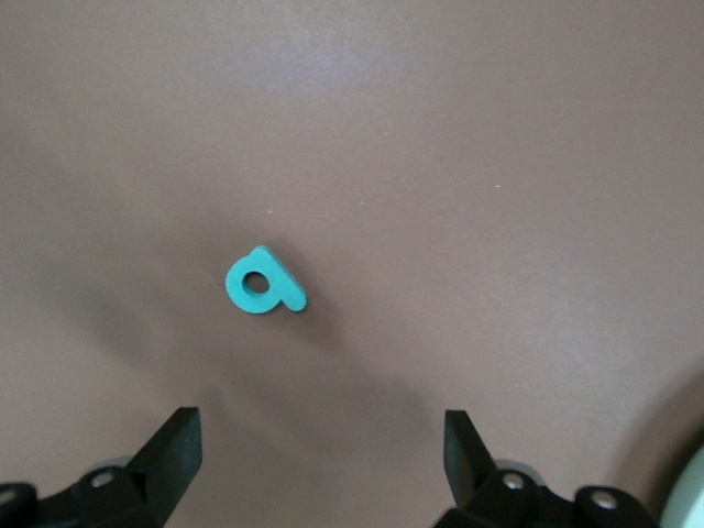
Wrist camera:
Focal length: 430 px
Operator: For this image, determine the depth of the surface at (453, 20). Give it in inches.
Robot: 7 inches.
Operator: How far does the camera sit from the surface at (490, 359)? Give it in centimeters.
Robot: 21 centimeters.
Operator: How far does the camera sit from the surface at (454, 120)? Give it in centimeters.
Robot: 18 centimeters.
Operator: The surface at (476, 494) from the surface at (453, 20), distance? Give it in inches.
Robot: 7 inches.
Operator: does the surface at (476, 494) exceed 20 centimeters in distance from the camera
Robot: No.
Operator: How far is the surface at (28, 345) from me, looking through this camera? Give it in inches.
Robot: 7 inches.
